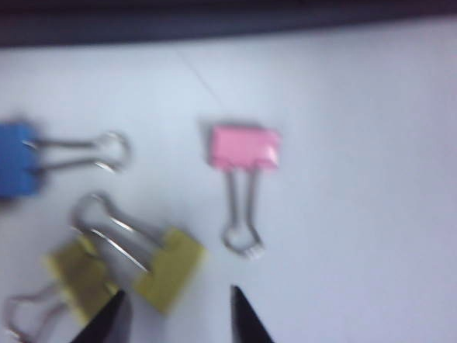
I need to move sideways to line up with the blue clip near x=8, y=159, and the move is 61 mm left.
The pink clip near x=245, y=147 is located 62 mm from the end effector's fingertips.
To be level with the blue clip near x=8, y=159, the gripper must still advance 40 mm.
Looking through the wrist camera, the vertical separation between the gripper's forward line and the blue clip near x=8, y=159 is 20 mm up.
